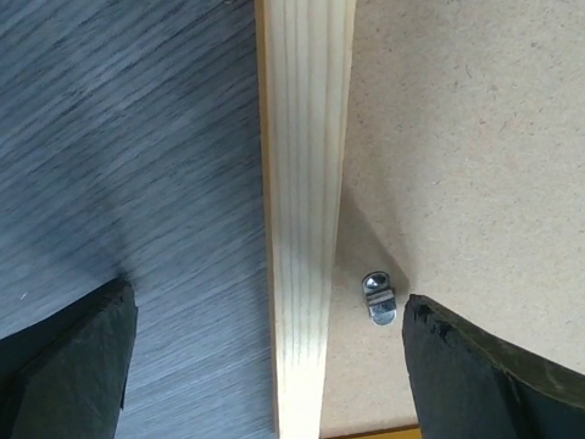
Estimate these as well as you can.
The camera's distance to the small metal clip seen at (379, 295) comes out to 15.7 centimeters.
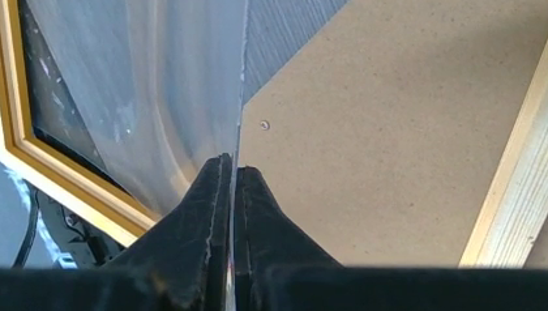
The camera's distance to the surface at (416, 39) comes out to 21.3 centimeters.
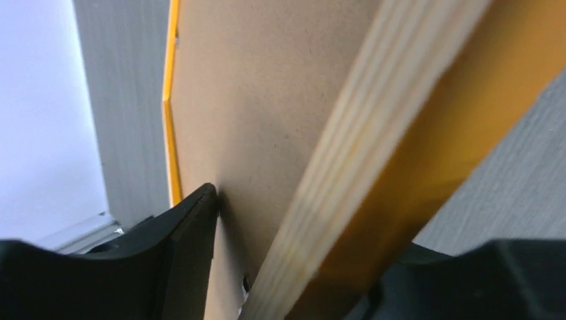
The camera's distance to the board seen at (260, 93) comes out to 11.0 centimeters.
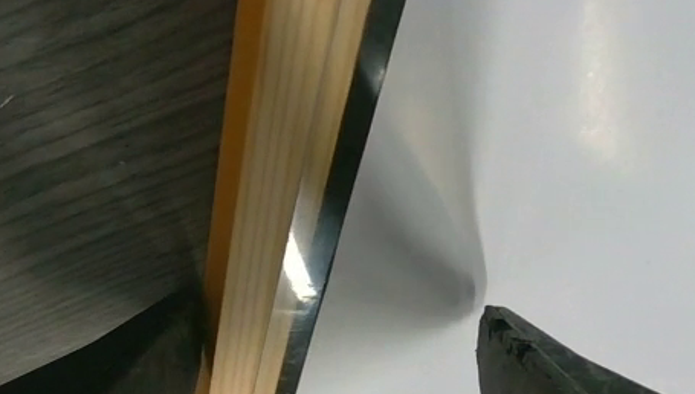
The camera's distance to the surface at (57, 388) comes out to 8.8 centimeters.
